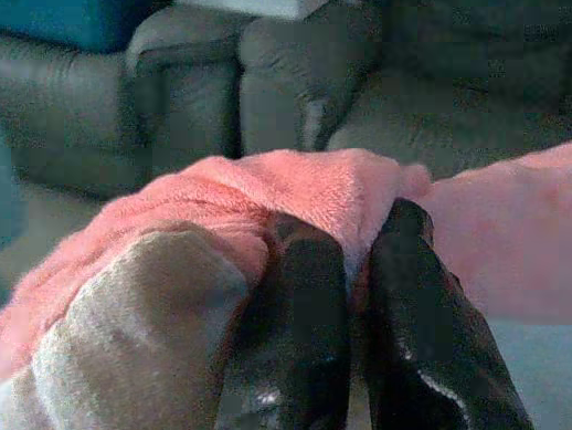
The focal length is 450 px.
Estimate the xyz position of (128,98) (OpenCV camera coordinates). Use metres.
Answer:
(-0.327, -0.243, 0.956)

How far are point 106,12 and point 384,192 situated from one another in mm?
995

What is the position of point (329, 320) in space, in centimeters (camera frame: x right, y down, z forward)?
(0.6, 1.4, 6.2)

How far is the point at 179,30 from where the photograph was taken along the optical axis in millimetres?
871

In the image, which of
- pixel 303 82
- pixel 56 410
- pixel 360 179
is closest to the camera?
pixel 56 410

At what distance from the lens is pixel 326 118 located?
0.85 metres

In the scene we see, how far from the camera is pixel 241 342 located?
0.06m

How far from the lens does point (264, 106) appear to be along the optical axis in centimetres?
90.4

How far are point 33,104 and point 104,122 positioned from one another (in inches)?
6.82

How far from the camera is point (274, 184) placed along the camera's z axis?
10.0cm

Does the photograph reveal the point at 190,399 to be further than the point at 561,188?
No

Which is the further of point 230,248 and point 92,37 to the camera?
point 92,37

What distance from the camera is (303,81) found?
2.691ft

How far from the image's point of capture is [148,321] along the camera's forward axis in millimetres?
64

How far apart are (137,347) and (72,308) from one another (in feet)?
0.04

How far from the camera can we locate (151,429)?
0.06 metres

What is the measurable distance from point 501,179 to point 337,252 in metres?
0.07

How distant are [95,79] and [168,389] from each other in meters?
1.01

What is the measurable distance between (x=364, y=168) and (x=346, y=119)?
80.2cm

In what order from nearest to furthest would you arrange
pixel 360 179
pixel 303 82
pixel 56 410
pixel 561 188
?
pixel 56 410, pixel 360 179, pixel 561 188, pixel 303 82

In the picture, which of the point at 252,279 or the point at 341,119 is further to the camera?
the point at 341,119

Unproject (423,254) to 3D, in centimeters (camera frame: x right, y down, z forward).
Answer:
(2.3, 0.7, 7.4)

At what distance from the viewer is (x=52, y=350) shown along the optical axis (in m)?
0.06
